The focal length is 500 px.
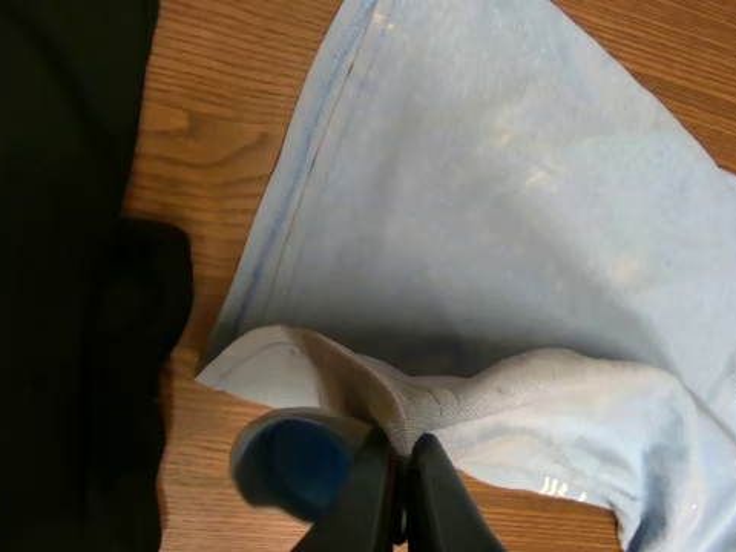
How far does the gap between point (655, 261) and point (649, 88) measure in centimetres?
11.2

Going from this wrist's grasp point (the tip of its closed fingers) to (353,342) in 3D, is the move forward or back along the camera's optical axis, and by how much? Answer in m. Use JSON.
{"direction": "forward", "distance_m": 0.197}

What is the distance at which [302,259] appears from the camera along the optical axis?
28.1 cm

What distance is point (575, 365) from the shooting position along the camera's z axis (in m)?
0.290

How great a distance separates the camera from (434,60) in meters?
0.278

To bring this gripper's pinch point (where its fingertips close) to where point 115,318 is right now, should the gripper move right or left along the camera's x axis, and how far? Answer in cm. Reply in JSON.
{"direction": "left", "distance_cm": 12.6}

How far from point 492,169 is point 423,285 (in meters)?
0.081

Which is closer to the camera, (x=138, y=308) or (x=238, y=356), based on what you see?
(x=138, y=308)

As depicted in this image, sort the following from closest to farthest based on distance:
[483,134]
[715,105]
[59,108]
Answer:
[59,108] < [483,134] < [715,105]

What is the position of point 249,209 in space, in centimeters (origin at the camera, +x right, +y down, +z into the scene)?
(-6.3, -3.6, 27.3)

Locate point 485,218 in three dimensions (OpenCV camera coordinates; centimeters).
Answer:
(7.1, -3.4, 29.5)

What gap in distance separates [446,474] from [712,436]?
35.1 cm

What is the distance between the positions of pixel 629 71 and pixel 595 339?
0.172m

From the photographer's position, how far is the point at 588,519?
0.336m

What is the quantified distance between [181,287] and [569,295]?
22.9 centimetres

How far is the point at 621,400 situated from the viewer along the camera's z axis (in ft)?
0.989

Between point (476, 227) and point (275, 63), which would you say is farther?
point (476, 227)

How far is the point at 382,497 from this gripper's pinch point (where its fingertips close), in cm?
2.8

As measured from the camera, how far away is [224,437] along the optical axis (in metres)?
0.287

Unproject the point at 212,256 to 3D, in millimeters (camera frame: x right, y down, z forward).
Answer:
(-83, -10, 273)

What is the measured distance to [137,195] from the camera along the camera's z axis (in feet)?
0.863

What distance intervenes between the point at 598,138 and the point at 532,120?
47mm

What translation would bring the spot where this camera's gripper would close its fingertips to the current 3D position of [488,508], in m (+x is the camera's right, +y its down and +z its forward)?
(0.073, 0.120, 0.228)

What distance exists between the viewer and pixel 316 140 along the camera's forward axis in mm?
273

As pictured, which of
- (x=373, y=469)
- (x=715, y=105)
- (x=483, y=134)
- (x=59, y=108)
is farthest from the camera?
(x=715, y=105)

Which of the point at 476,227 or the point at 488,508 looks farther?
the point at 488,508

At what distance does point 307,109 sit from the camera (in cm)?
27.1
